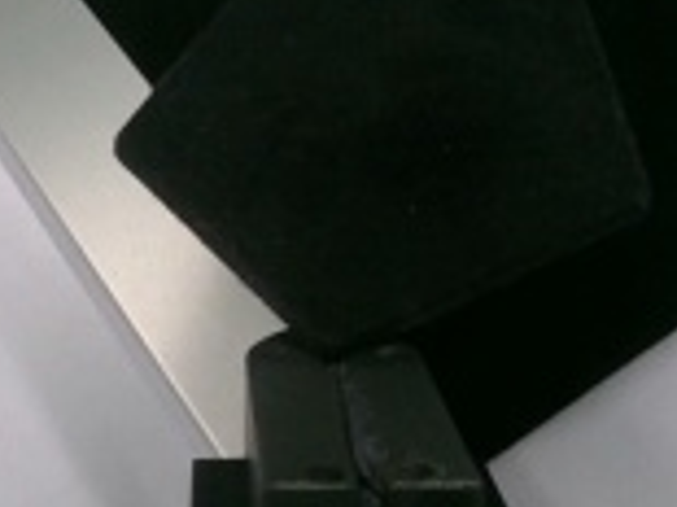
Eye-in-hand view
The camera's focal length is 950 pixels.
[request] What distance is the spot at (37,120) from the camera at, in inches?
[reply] 7.4 inches.
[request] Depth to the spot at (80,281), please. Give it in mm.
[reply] 173 millimeters.
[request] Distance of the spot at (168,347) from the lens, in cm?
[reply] 16.6 centimeters.
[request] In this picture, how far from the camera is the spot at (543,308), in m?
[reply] 0.166 meters.
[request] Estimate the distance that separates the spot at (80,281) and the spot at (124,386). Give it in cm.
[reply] 2.3 centimeters.
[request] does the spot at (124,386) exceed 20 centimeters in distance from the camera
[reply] No.
